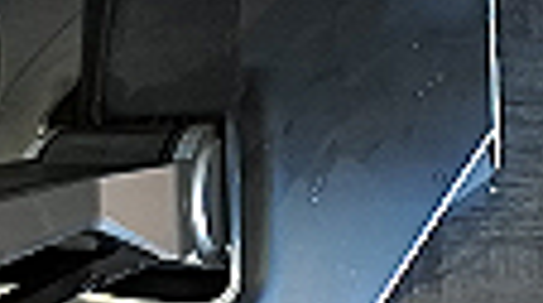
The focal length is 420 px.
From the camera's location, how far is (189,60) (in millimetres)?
468

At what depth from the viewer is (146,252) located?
30.6 centimetres

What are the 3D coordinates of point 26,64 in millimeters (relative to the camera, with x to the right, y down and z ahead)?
(-292, -103, 491)

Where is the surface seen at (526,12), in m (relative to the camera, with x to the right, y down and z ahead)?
(0.373, -0.204, 0.606)

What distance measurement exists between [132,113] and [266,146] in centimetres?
17.4

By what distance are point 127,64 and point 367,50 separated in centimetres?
27.8

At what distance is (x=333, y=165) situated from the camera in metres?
0.40

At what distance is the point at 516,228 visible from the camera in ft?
2.13

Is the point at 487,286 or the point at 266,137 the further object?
the point at 487,286

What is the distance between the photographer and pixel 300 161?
0.40 m

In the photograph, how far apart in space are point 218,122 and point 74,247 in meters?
0.16

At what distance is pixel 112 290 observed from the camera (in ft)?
1.43

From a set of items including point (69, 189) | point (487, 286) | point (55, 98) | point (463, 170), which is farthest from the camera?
point (487, 286)

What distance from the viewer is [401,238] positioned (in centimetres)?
37.8

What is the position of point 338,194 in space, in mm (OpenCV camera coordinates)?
(63, 40, 393)

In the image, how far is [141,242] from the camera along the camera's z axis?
0.29 meters

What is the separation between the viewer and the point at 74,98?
0.47 m

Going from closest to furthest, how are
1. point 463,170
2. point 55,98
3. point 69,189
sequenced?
point 69,189 → point 463,170 → point 55,98

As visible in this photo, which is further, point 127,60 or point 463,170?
point 127,60

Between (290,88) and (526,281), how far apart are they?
20.37 inches

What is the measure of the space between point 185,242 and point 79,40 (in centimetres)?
28.7

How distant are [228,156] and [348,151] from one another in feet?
0.37
